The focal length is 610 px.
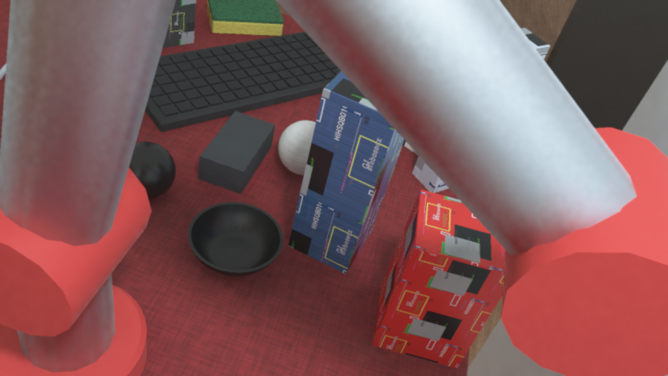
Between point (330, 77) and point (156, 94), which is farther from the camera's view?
point (330, 77)

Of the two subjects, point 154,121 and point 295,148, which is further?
point 154,121

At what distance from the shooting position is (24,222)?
319 millimetres

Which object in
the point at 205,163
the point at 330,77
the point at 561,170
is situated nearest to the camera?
the point at 561,170

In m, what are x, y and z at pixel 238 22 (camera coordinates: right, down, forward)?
(-0.137, -0.235, 0.863)

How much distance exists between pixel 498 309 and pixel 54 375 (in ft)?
5.128

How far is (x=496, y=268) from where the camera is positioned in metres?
0.447

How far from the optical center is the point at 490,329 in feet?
5.723

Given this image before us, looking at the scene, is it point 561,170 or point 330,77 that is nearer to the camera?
point 561,170

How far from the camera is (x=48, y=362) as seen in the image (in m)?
0.411

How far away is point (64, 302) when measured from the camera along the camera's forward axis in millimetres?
332

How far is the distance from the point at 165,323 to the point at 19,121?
27.0 centimetres

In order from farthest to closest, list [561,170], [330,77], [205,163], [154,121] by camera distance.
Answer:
1. [330,77]
2. [154,121]
3. [205,163]
4. [561,170]

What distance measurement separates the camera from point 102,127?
0.907ft

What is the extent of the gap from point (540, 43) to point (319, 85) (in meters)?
0.289

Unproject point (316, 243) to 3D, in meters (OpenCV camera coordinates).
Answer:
(-0.017, 0.053, 0.576)

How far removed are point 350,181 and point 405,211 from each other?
6.64 inches

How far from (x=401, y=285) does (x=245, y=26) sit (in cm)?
53.2

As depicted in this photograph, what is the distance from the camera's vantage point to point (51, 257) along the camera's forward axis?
1.062 ft

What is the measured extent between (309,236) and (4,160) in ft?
1.024

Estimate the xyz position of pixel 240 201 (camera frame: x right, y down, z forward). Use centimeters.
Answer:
(-9.7, 1.4, 62.9)

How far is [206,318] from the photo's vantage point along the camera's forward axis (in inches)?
20.36

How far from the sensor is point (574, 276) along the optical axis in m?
0.244
